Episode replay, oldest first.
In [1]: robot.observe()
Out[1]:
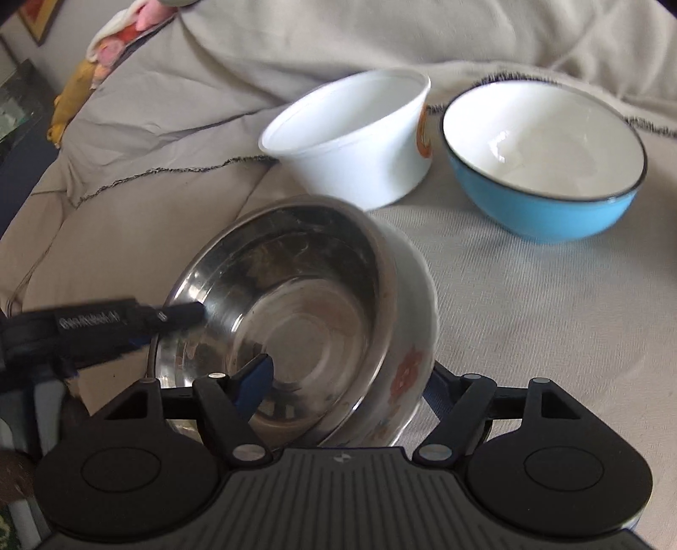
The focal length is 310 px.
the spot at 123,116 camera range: 594 millimeters
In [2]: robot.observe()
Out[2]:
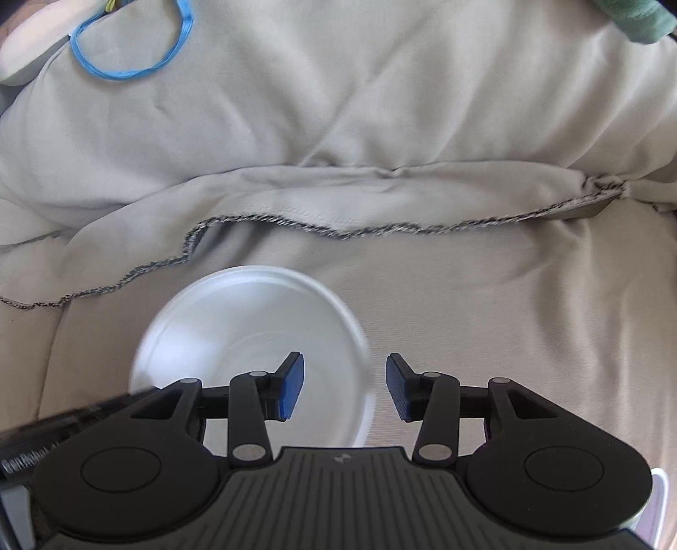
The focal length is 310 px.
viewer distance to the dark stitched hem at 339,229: 292 millimeters
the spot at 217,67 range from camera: 235 millimeters
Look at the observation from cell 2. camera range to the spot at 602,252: 254 millimeters
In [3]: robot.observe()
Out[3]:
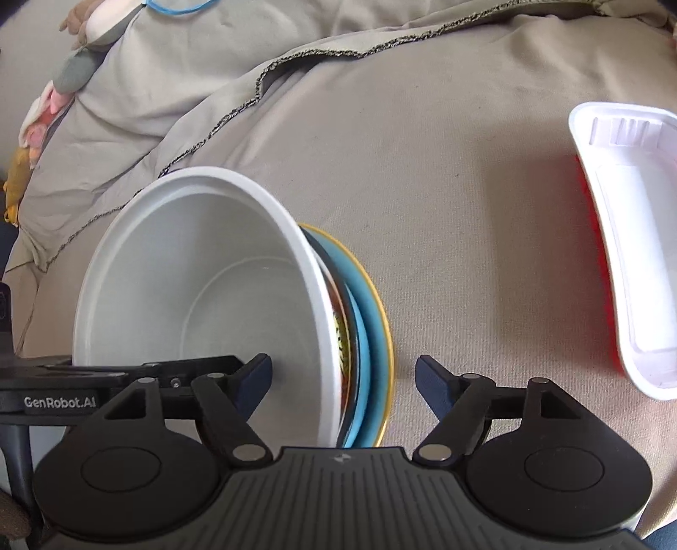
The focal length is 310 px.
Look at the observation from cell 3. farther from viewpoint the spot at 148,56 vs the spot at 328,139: the spot at 148,56
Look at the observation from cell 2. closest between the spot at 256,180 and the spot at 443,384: the spot at 443,384
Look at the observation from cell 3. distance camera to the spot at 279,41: 388 millimeters
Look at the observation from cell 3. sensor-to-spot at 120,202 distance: 559 millimeters
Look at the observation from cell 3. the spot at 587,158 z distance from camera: 122 millimeters
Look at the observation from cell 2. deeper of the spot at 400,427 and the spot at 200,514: the spot at 400,427
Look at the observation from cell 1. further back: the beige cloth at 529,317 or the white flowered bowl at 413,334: the beige cloth
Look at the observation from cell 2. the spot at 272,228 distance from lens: 299 millimeters
